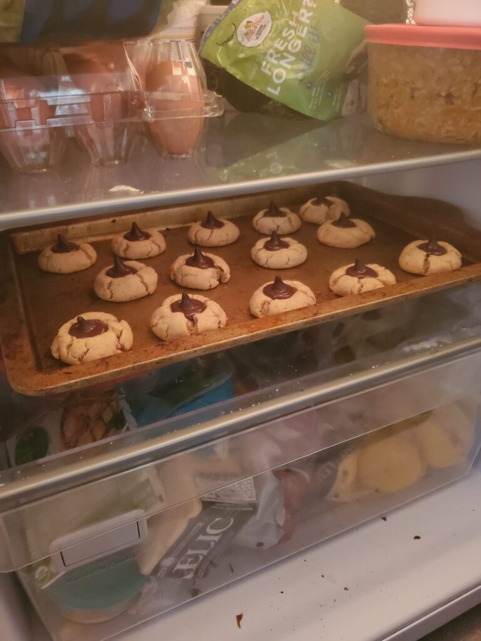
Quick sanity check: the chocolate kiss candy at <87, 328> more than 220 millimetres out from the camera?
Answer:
yes
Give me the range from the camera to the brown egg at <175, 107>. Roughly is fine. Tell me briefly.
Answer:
Somewhere near 427 millimetres.
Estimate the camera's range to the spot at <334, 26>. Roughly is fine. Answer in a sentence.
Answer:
That's 473 millimetres.
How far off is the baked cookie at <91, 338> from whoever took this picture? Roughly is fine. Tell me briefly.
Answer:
453 millimetres from the camera.
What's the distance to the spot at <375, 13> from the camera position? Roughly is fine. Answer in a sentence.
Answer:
I'd say 519 millimetres.
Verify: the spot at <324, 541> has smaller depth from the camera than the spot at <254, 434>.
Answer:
no
